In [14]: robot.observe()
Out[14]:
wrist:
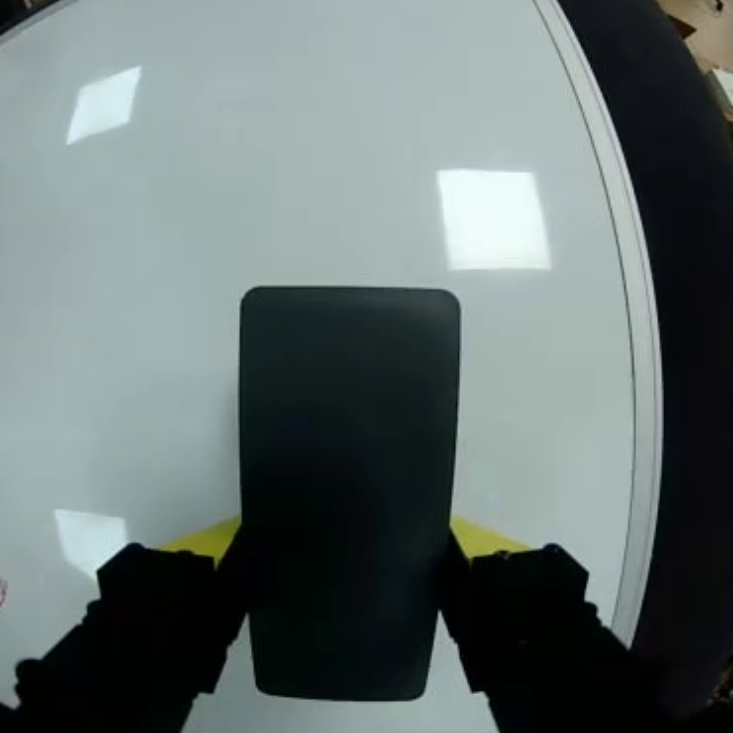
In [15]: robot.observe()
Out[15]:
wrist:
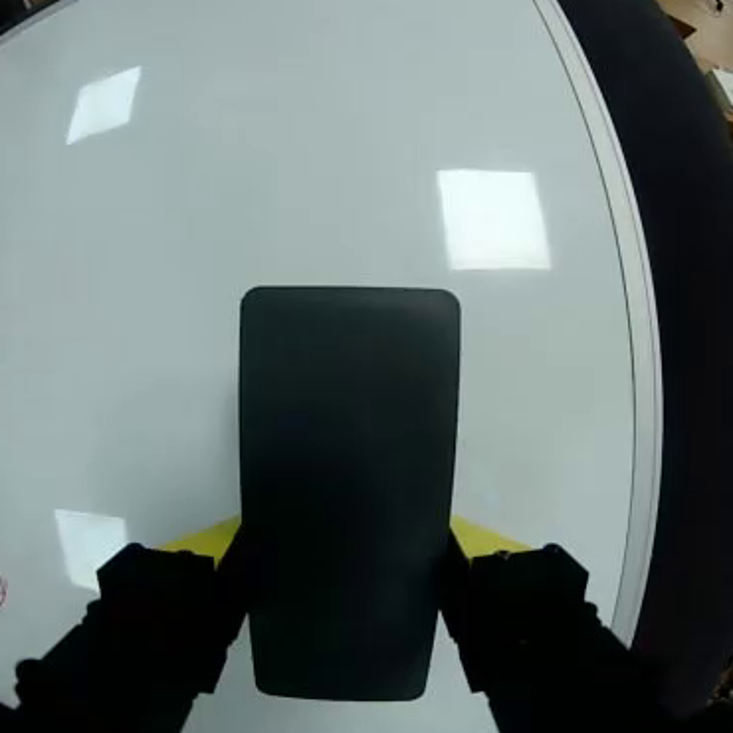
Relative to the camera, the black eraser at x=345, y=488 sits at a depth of 0.09 m.
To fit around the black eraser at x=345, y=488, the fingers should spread 0.05 m.
